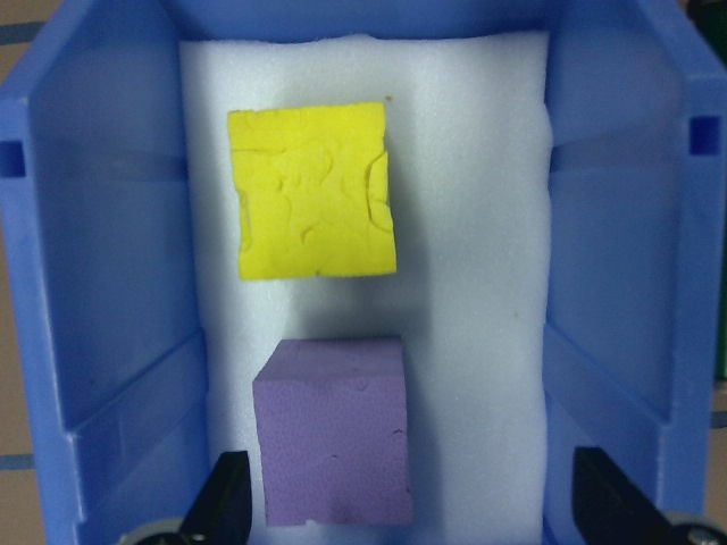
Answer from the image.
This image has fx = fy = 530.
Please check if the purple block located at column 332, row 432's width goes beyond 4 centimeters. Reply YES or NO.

YES

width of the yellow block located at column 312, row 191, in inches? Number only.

2.2

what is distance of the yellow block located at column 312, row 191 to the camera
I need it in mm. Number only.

192

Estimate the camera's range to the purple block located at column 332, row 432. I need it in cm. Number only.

20.4

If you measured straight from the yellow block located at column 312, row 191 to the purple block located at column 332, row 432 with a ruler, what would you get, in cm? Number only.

9.3

